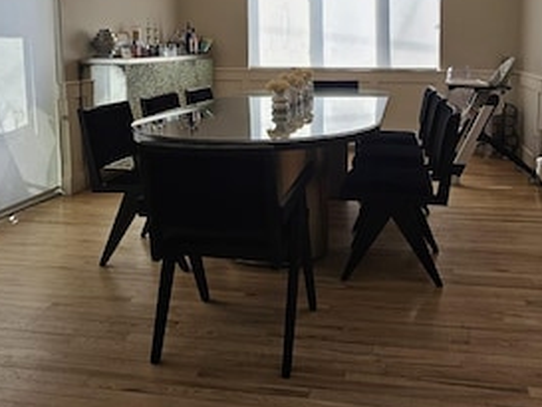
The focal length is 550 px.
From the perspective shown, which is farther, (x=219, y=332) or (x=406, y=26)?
(x=406, y=26)

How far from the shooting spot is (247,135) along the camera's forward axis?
7.21 feet

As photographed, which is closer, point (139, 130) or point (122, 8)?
point (139, 130)

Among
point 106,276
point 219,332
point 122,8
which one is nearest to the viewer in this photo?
point 219,332

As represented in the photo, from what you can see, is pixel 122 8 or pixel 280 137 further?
pixel 122 8

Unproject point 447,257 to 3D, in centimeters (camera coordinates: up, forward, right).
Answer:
(-26, 297, 95)

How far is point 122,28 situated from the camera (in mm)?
4924

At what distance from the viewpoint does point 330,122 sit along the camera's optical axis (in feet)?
8.40

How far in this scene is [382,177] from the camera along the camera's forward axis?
2705 mm

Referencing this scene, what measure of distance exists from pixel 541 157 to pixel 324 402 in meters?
3.29

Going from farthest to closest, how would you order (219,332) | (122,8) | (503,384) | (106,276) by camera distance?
(122,8), (106,276), (219,332), (503,384)

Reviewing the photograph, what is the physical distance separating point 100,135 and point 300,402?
176 centimetres

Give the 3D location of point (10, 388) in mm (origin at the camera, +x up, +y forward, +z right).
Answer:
(-585, 2108, -859)

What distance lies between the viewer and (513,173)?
4648mm

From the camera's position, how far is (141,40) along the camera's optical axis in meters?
5.19

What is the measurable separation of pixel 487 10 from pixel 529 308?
12.8 ft

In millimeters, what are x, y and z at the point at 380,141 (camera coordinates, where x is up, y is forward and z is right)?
(407, 3425, 700)

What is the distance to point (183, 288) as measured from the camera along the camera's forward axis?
2.78m

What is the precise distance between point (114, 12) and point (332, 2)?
2316 millimetres

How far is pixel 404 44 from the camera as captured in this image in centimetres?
563

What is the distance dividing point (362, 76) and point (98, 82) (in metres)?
2.74

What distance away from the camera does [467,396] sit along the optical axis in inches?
74.9

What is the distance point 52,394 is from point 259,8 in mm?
4821
